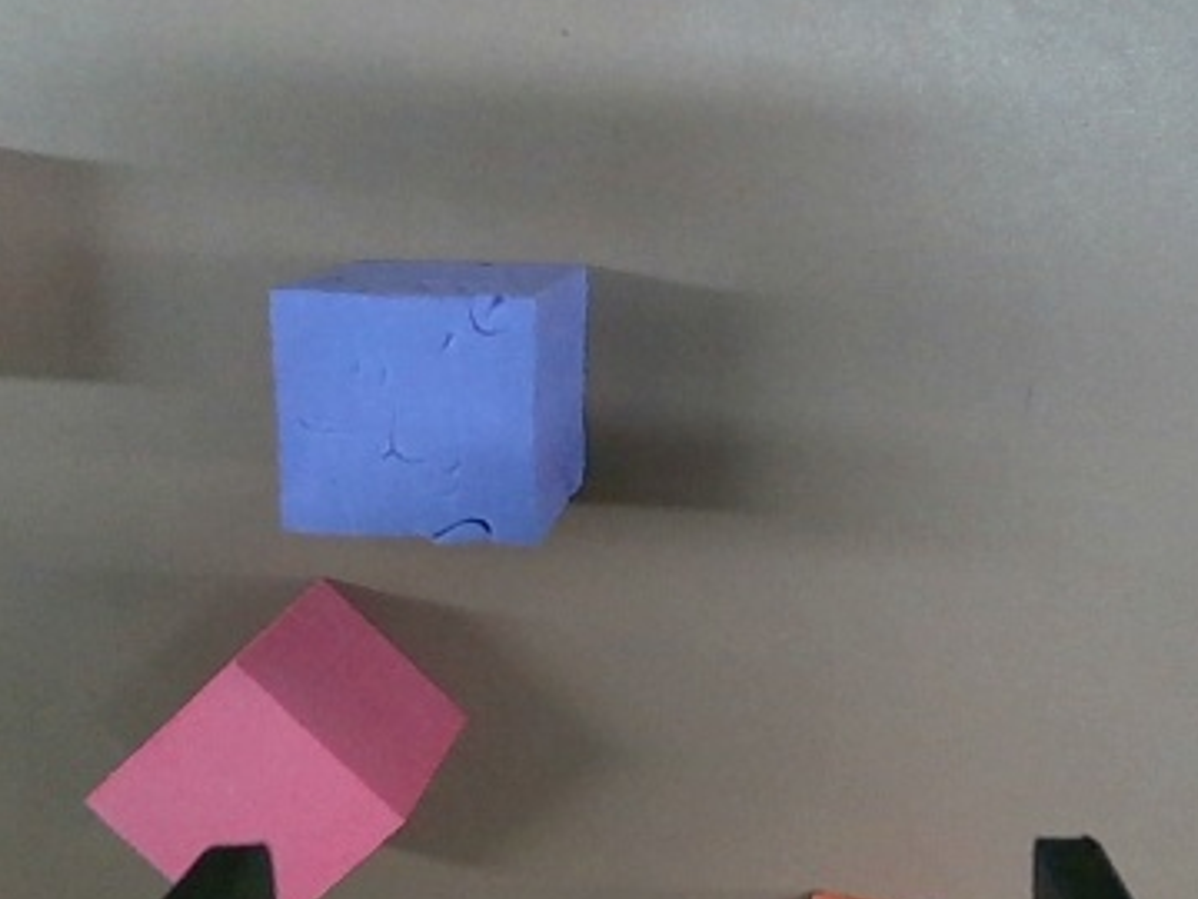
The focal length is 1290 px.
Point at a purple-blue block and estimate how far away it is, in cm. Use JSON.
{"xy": [427, 377], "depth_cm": 29.5}
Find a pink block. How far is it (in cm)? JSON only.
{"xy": [317, 737], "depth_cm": 32.0}
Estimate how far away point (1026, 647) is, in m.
0.362
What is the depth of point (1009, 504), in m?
0.354
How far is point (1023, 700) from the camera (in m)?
0.366
